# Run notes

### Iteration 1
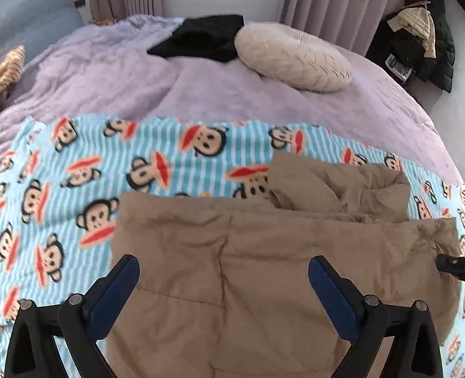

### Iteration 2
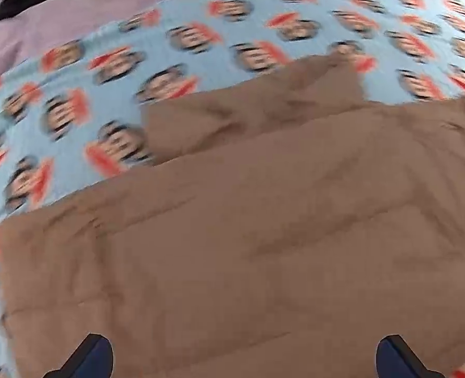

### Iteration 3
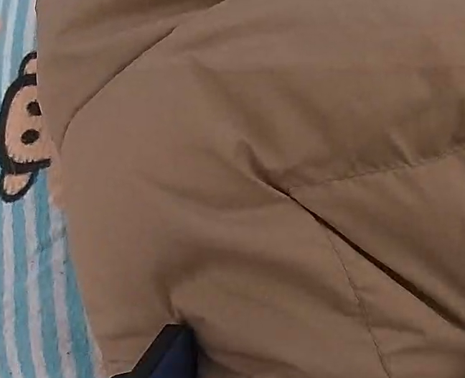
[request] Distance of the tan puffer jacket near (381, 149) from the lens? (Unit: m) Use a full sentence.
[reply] The distance from the camera to the tan puffer jacket near (381, 149) is 0.088 m.
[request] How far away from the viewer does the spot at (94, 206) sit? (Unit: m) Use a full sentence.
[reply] The camera is separated from the spot at (94, 206) by 0.113 m.
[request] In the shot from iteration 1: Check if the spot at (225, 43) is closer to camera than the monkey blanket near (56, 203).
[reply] No
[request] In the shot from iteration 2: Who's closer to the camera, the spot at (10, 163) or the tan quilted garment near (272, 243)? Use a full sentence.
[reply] Between the spot at (10, 163) and the tan quilted garment near (272, 243), the one that comes first in depth is the tan quilted garment near (272, 243).
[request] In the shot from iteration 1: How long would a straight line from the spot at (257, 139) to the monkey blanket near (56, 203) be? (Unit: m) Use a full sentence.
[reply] The spot at (257, 139) and the monkey blanket near (56, 203) are 0.348 m apart.
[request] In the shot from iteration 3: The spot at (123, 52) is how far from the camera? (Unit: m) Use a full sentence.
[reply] From the lens, the spot at (123, 52) is about 0.114 m away.
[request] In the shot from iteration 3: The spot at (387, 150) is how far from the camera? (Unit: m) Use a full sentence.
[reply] The camera is separated from the spot at (387, 150) by 0.088 m.
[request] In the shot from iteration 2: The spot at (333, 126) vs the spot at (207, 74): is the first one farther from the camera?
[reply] No
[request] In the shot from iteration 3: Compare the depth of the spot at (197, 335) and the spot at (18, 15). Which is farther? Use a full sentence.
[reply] Out of the spot at (197, 335) and the spot at (18, 15), the one further from the camera is the spot at (18, 15).
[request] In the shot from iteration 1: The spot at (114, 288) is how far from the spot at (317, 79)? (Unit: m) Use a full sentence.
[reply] The distance from the spot at (317, 79) to the spot at (114, 288) is 0.551 m.
